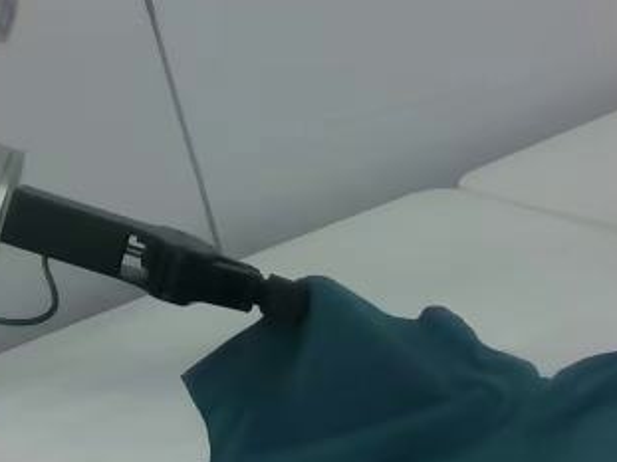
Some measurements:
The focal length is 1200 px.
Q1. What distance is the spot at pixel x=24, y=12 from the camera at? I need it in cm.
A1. 81.6 cm.

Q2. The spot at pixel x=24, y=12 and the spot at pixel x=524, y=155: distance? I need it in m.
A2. Around 0.386 m.

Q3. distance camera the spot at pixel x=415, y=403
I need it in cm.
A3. It's roughly 55.1 cm from the lens.

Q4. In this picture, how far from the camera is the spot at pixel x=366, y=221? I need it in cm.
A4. Around 88.9 cm.

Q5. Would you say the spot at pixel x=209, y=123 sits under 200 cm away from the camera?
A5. Yes

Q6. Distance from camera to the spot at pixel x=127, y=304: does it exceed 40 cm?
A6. Yes

